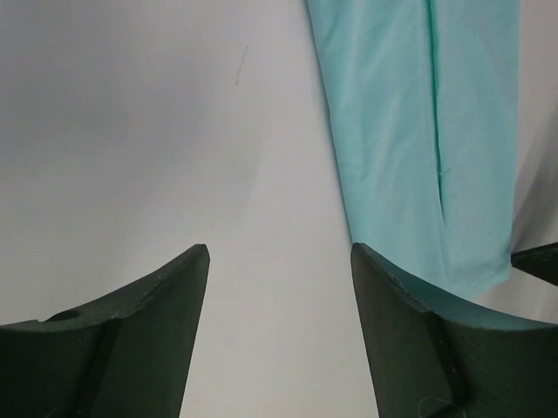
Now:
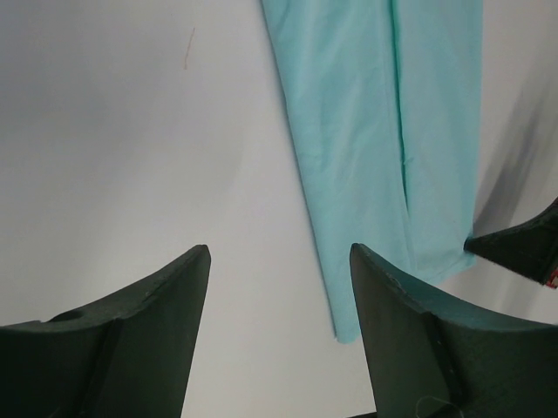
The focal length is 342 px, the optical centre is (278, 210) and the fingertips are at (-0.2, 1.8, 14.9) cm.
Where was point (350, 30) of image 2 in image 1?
[392, 44]
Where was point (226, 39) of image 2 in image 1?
[276, 53]
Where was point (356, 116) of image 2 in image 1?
[395, 126]
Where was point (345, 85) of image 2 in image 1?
[386, 97]
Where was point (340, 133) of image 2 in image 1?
[380, 143]
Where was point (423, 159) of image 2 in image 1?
[459, 170]
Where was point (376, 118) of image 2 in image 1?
[414, 129]
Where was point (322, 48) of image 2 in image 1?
[365, 60]
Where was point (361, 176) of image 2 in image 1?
[399, 185]
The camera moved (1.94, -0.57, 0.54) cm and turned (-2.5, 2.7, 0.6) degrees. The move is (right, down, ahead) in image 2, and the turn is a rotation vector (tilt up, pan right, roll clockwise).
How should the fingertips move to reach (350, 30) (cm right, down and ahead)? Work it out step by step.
Match in image 1: (392, 44)
Lens distortion: small
Corrected for the turn = (392, 44) rotated by (2.5, -2.7, -0.6) degrees = (375, 27)
Parallax in x = 375 - 350 = 25 px
Pixels from centre = 375 - 278 = 97 px
Depth = (focal length * move right - pixels from centre * move ahead) / parallax = (342 * 1.94 - 97 * 0.54) / 25 = (663.48 - 52.38) / 25 = 611.1 / 25 = 24.4 cm
Right of the camera ≈ 5.3 cm
Down from the camera ≈ -12.9 cm
Offset = (right, down, depth) - fingertips = (5.3, -12.9, 24.4) - (-0.2, 1.8, 14.9) = (5.5, -14.7, 9.5) cm
Between the fingers? no
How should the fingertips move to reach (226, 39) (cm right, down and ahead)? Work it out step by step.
Match in image 1: (276, 53)
Lens distortion: small
Corrected for the turn = (276, 53) rotated by (2.5, -2.7, -0.6) degrees = (258, 34)
Parallax in x = 258 - 226 = 32 px
Pixels from centre = 258 - 278 = -20 px
Depth = (focal length * move right - pixels from centre * move ahead) / parallax = (342 * 1.94 - (-20) * 0.54) / 32 = (663.48 - (-10.8)) / 32 = 674.28 / 32 = 21.1 cm
Right of the camera = (x - centre x) * depth / focal length = (226 - 278) * 21.1 / 342 = -3.2 cm
Down from the camera = (y - centre y) * depth / focal length = (39 - 210) * 21.1 / 342 = -10.6 cm
Offset = (right, down, depth) - fingertips = (-3.2, -10.6, 21.1) - (-0.2, 1.8, 14.9) = (-3.0, -12.4, 6.2) cm
Between the fingers? no
